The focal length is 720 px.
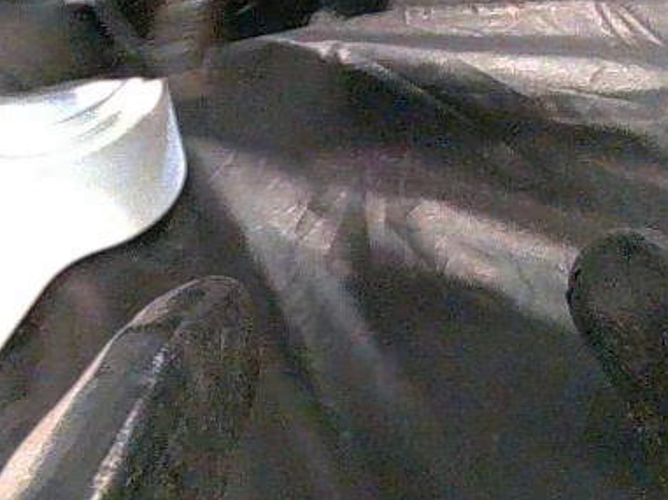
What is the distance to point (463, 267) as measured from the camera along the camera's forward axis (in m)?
0.170

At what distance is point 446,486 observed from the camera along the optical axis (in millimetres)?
138

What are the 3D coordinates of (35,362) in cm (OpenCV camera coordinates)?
(-6.6, 2.5, 16.1)

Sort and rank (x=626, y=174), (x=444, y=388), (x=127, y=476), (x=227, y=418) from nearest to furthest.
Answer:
(x=127, y=476) < (x=227, y=418) < (x=444, y=388) < (x=626, y=174)

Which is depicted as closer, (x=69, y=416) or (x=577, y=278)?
(x=69, y=416)

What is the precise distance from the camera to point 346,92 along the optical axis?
21.9 centimetres

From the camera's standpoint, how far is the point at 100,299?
174 millimetres

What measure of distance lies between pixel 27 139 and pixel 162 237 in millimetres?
47

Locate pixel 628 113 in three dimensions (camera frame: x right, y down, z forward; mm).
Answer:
(86, -40, 201)

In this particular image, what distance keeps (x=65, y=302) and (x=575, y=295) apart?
0.398 feet

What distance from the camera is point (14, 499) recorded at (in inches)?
2.43

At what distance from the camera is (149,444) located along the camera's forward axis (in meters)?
0.066

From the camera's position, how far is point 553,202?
0.181 m

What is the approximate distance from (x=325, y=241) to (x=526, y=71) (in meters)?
0.091

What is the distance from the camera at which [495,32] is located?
0.231m

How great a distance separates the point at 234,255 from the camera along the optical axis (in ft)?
0.591

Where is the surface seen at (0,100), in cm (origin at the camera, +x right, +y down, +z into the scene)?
(-5.5, -2.5, 11.7)

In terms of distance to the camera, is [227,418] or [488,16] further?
[488,16]

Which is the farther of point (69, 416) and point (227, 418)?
point (227, 418)

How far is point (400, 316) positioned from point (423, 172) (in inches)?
1.91

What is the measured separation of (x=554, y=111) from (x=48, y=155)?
138 mm

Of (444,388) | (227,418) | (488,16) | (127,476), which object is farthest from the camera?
(488,16)

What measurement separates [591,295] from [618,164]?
10.2 cm
